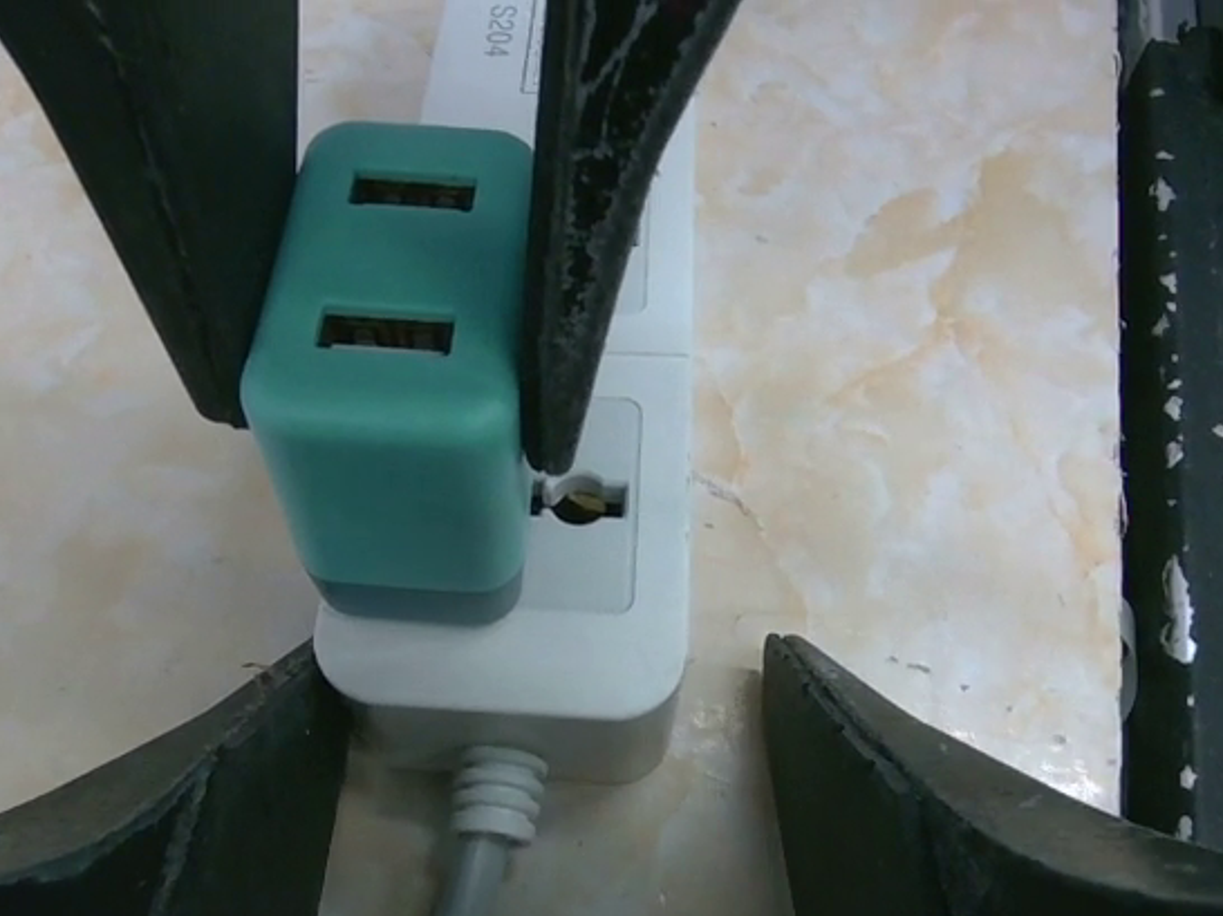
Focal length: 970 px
Which way, left or right, is the correct direction to pan the camera to centre the teal plug?
left
With the camera turning leftward, would whatever is at the centre of the current view leave the shot later or earlier than the teal plug?
earlier
